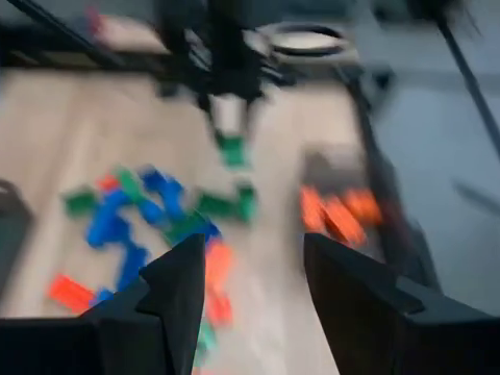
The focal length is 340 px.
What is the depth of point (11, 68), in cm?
70.0
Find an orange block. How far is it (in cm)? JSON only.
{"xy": [220, 255], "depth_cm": 48.9}
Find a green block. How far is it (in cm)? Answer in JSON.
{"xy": [81, 198], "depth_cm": 54.2}
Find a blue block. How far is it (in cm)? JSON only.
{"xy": [151, 211], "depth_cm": 51.7}
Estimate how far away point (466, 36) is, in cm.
217.4
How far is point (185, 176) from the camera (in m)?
0.580
